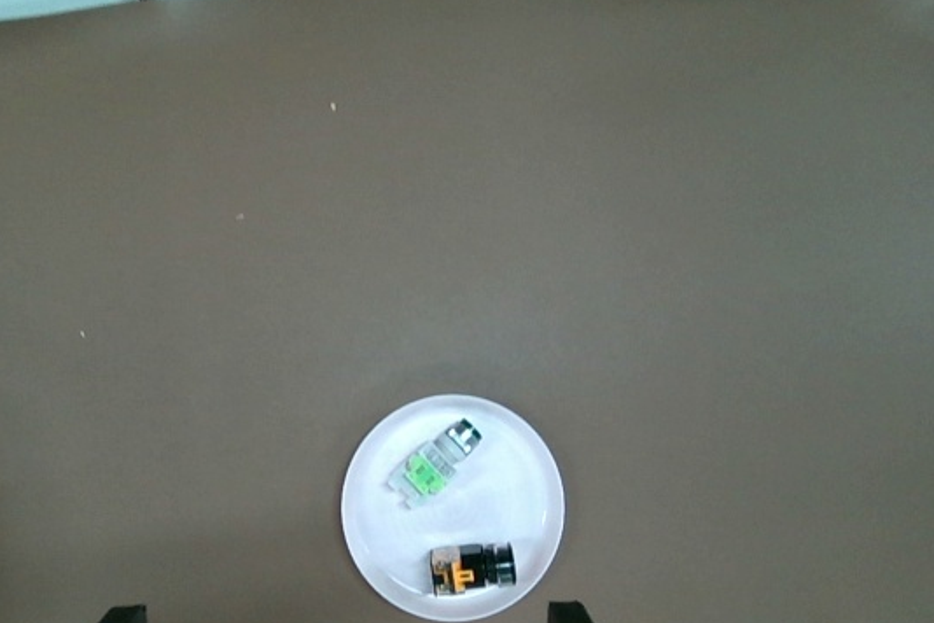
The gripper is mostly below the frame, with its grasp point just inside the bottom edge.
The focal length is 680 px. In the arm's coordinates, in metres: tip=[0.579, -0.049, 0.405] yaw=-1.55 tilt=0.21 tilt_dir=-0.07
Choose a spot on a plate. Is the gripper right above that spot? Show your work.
Plate: at (502, 497)
Going straight down, the gripper lands at: (366, 487)
Gap right in the image: about 0.116 m
Gap up in the image: about -0.010 m
Image right, in the arm's axes = (cos(yaw), sin(yaw)) = (cos(-1.55), sin(-1.55)) = (0.021, -1.000)
Image up, in the arm's axes = (-sin(yaw), cos(yaw)) = (1.000, 0.021)
Move = gap right * image right + gap up * image up = 0.116 * (0.021, -1.000) + (-0.010) * (1.000, 0.021) = (-0.008, -0.116) m
New position = tip + move = (0.579, -0.049) + (-0.008, -0.116) = (0.571, -0.165) m
Length of the move = sqrt((-0.008)^2 + (-0.116)^2) = 0.116 m
Lined up (within 0.02 m)? 0.116 >= 0.02, so no
